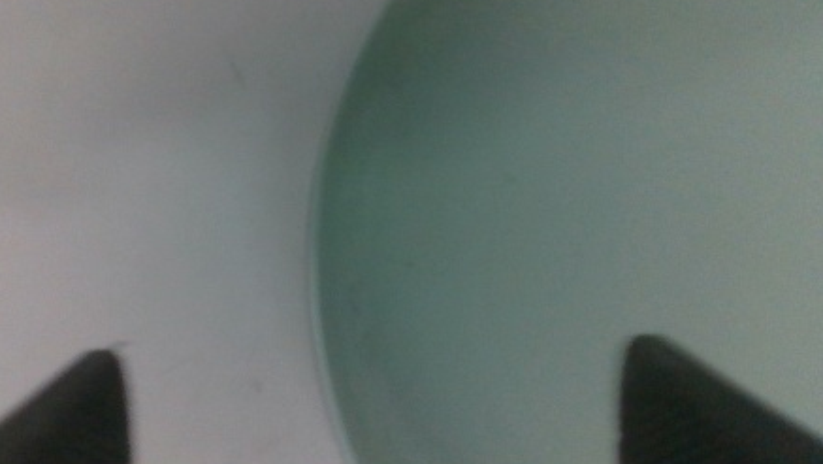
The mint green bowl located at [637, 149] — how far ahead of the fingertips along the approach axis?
9.0 cm

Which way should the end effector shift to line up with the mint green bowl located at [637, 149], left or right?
right

